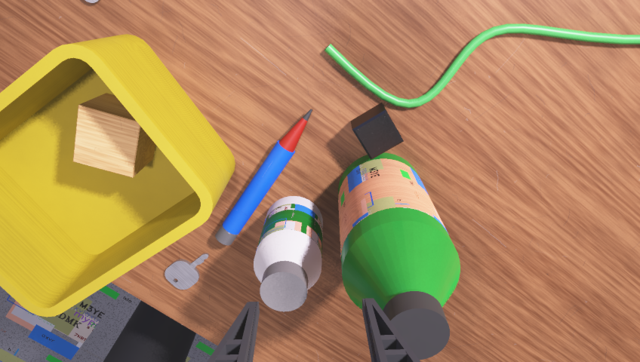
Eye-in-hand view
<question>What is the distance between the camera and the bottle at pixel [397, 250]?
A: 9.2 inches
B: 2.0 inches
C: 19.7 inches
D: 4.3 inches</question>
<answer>A</answer>
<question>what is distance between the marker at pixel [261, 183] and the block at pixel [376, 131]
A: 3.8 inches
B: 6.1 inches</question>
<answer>A</answer>
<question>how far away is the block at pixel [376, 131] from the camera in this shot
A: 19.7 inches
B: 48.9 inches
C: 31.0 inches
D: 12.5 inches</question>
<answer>D</answer>
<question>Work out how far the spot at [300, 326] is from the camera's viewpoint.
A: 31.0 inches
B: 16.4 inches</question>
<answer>B</answer>
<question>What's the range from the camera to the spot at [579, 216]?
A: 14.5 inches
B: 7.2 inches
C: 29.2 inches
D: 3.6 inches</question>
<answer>A</answer>
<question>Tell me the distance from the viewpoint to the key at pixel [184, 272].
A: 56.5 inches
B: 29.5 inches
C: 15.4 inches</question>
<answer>C</answer>
